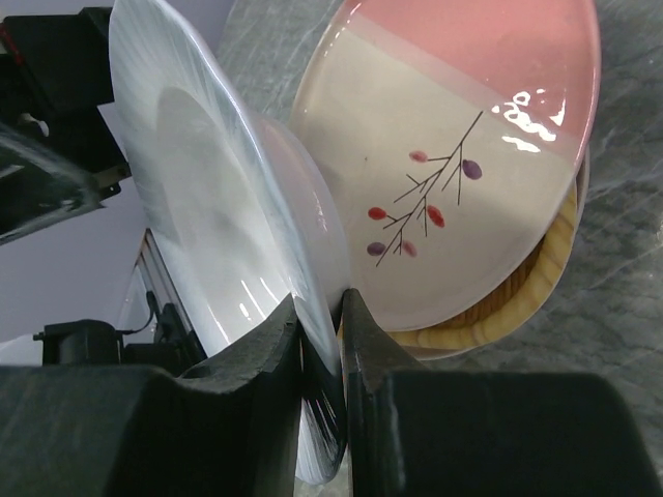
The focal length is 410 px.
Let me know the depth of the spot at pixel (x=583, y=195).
about 18.3 cm

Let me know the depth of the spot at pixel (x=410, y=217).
about 20.6 cm

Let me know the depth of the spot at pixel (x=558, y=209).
about 14.5 cm

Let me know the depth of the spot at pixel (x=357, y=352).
about 8.6 cm

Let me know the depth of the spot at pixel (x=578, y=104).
about 14.3 cm

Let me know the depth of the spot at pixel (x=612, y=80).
about 19.2 cm

